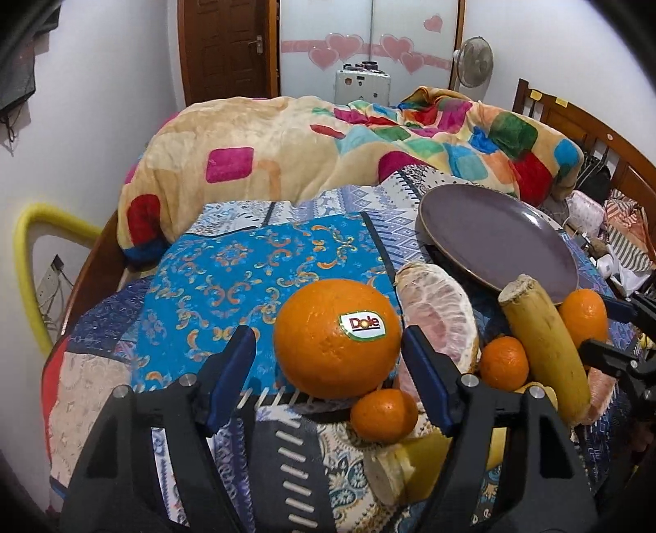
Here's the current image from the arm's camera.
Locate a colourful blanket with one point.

(328, 143)

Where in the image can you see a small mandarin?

(383, 414)

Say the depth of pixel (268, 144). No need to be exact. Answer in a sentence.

I'd estimate 0.44 meters.

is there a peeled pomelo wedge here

yes

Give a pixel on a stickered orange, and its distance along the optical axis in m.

(336, 338), 0.10 meters

